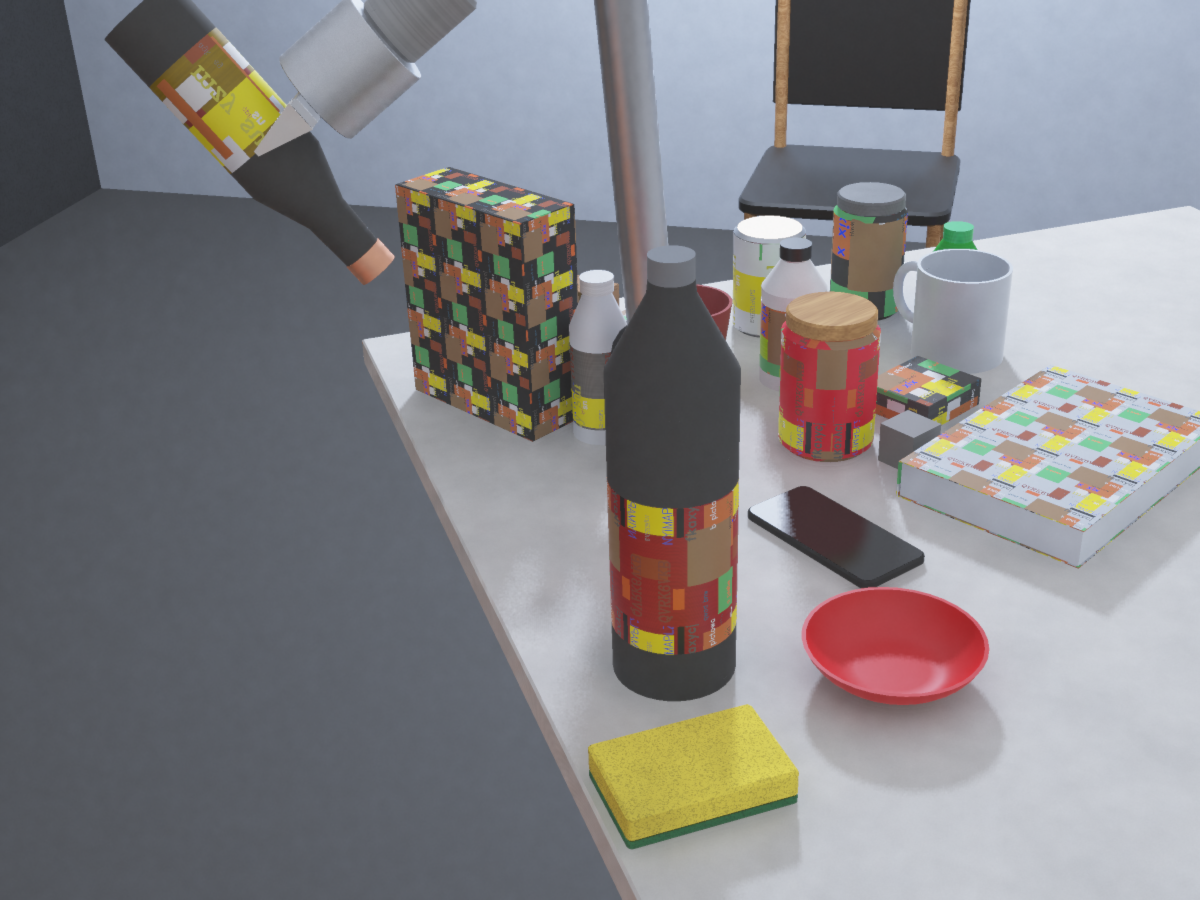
the box at (x=926, y=390) z-depth ... 1.36 m
pixel (x=430, y=79) behind the block at (x=905, y=436) (depth) ... 3.01 m
pixel (x=43, y=275) depth value ... 4.10 m
pixel (x=949, y=447) depth ... 1.25 m
depth gap pixel (x=325, y=151) vs pixel (x=872, y=387) ... 3.20 m
nearer the camera, the jar at (x=829, y=376) or pixel (x=315, y=291) ... The jar at (x=829, y=376)
